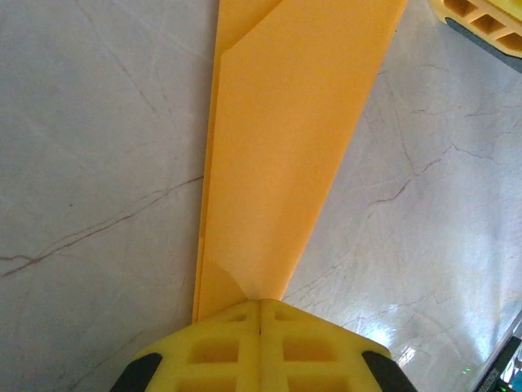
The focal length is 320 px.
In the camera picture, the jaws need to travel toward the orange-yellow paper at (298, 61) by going up.
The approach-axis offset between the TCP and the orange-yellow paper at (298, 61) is 1.9 centimeters.
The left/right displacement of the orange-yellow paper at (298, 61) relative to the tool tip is 1.0 centimeters right.
